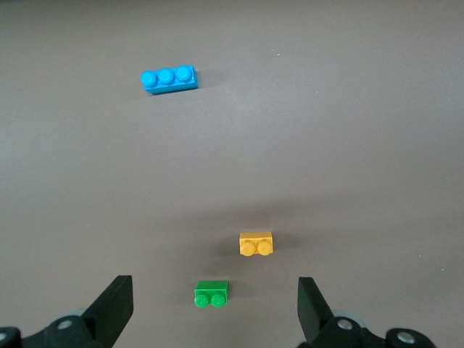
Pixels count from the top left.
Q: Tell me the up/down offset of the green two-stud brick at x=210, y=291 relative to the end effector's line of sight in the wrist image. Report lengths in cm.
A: Nudge it 19.2 cm down.
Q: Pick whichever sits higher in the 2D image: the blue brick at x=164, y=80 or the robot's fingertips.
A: The blue brick at x=164, y=80 is higher in the 2D image.
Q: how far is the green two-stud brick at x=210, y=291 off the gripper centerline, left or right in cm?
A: Just about 3.6 cm left.
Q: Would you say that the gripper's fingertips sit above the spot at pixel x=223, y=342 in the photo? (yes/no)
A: Yes.
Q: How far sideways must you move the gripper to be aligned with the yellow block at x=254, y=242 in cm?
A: 4.8 cm right, more or less.
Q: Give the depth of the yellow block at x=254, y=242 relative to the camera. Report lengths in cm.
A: I'd estimate 53.7 cm.
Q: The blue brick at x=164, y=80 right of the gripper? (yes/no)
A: No
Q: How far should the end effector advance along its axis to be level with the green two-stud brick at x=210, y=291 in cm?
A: 36.2 cm from the fingertips.
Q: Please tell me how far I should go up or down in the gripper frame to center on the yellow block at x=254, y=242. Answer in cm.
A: Go 9.5 cm down.
